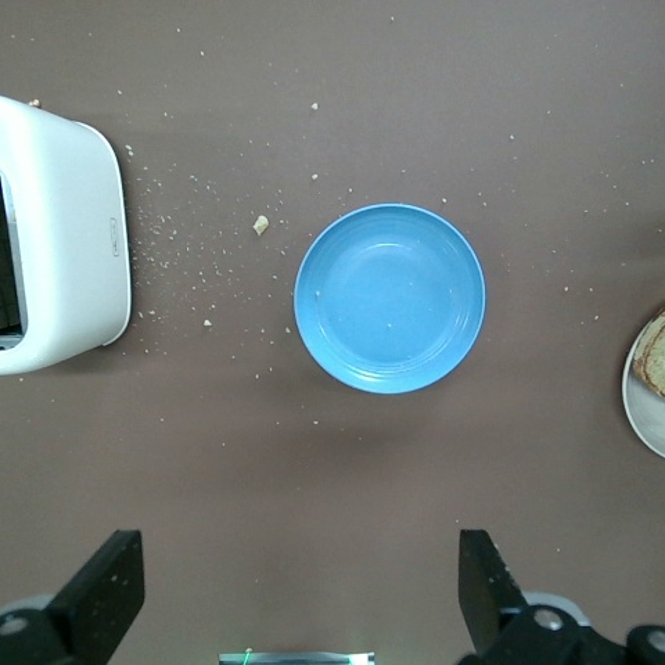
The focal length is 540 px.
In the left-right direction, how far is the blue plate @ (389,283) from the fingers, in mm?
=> right by 66 mm
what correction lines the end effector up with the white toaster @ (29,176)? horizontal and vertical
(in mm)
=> left by 227 mm, then up by 165 mm
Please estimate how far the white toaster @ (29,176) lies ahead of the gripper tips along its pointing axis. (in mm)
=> around 261 mm
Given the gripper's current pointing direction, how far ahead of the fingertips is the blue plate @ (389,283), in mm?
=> around 415 mm
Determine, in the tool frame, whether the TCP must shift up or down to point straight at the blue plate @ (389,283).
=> up
